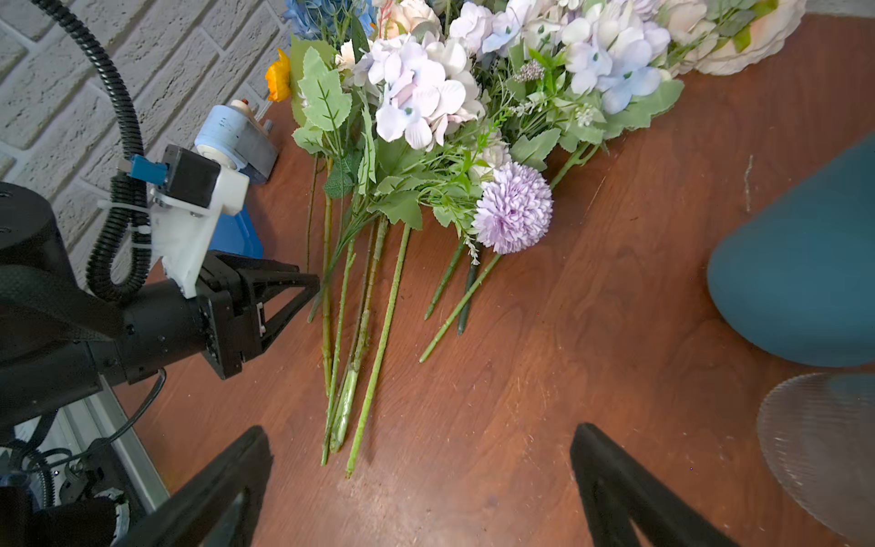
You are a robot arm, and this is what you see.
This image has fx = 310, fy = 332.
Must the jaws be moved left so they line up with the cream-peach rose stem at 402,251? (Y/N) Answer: Y
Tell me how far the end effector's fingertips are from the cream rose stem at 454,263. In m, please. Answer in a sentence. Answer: The distance separating the cream rose stem at 454,263 from the fingertips is 0.220 meters.
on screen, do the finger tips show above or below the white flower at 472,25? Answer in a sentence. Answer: The finger tips appear below the white flower at 472,25 in the image.
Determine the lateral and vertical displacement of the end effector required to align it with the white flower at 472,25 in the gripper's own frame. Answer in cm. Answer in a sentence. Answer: Aligning the claw with the white flower at 472,25 in the end effector's frame takes 5.0 centimeters right and 14.2 centimeters up.
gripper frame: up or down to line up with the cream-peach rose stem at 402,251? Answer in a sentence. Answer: For pointing at the cream-peach rose stem at 402,251, the required vertical shift in gripper coordinates is down.
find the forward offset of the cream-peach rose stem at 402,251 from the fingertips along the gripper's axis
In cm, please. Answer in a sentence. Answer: The along-axis distance from the fingertips to the cream-peach rose stem at 402,251 works out to 24.1 centimeters.
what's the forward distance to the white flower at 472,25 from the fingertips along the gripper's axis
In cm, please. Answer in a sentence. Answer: The gripper's remaining advance to be level with the white flower at 472,25 is 26.1 centimeters.
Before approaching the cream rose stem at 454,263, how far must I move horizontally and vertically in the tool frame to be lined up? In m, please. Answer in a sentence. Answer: The sideways and vertical offset from the gripper's axis to the cream rose stem at 454,263 is 0.037 meters right and 0.046 meters down.
